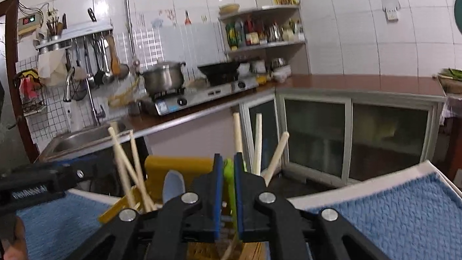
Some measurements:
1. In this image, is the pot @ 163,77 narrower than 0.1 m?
no
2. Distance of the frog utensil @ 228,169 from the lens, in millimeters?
118 mm
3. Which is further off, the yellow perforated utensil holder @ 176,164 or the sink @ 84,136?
the sink
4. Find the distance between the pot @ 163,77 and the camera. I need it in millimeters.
1115 mm
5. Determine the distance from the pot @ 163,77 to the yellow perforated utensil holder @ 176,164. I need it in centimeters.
99.4 cm
